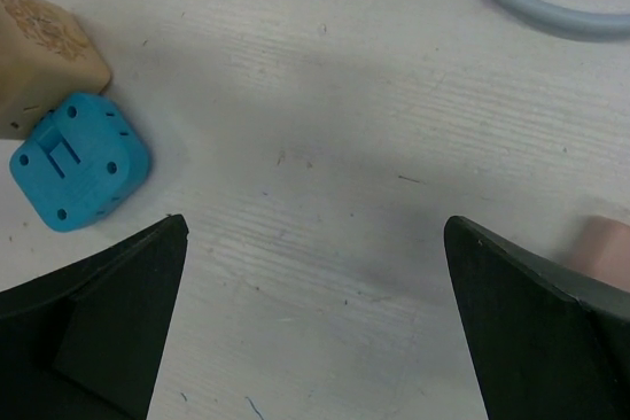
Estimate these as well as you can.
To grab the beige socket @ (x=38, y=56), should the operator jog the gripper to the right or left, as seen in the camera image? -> left
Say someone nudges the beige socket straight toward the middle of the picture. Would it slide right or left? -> right
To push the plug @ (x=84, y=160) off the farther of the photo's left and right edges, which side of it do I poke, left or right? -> left
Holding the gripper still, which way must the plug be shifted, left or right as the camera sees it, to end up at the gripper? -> right
